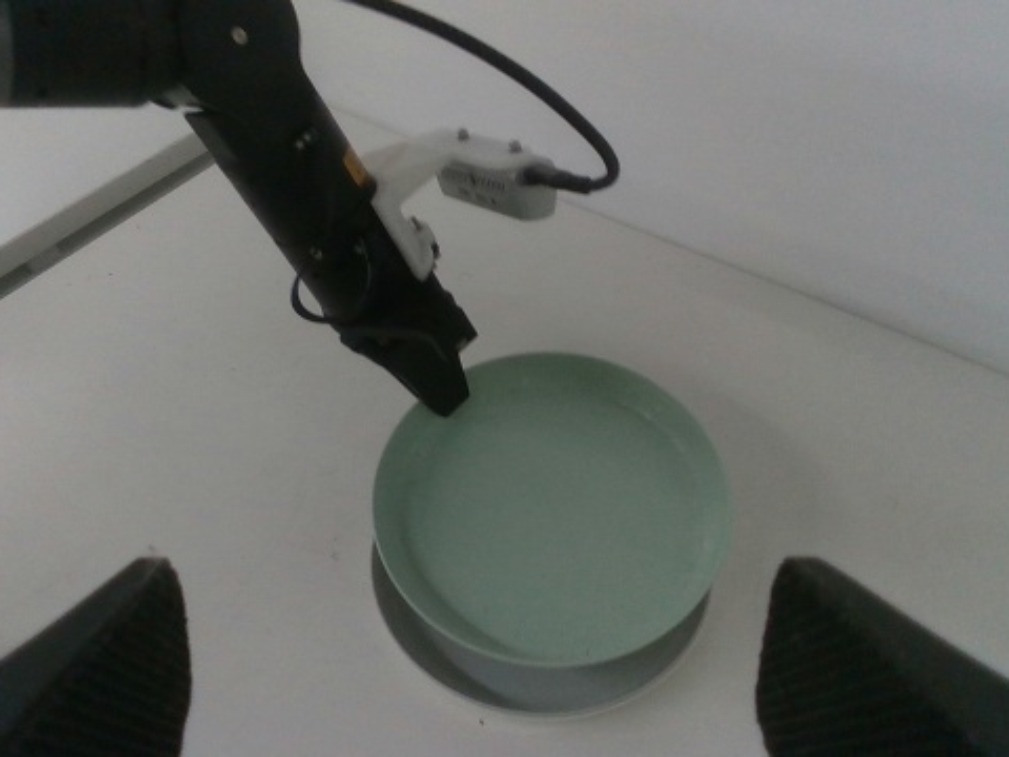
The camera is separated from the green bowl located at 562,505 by 0.51 m.
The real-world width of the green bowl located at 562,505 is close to 0.18 m.
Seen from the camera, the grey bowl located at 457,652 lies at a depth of 0.50 m.
